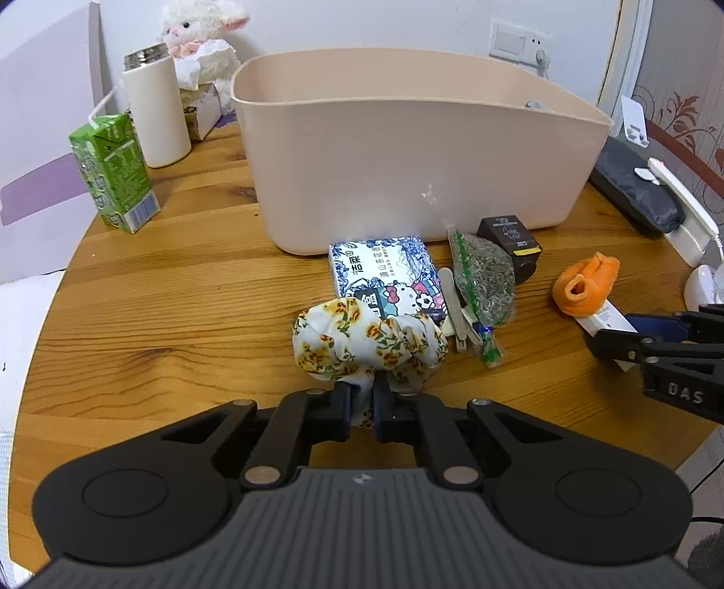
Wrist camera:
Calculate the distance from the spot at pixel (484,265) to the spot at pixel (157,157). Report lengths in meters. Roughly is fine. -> ~0.39 m
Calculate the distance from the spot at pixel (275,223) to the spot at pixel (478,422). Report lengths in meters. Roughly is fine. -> ~0.18 m
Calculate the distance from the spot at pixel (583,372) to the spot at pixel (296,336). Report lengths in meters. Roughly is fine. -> ~0.18 m
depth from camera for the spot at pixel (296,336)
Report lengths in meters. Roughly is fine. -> About 0.13 m.
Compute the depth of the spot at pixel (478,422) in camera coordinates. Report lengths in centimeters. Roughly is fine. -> Somewhere near 8 cm.
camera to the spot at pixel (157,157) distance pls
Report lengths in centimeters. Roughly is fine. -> Its depth is about 33 cm.
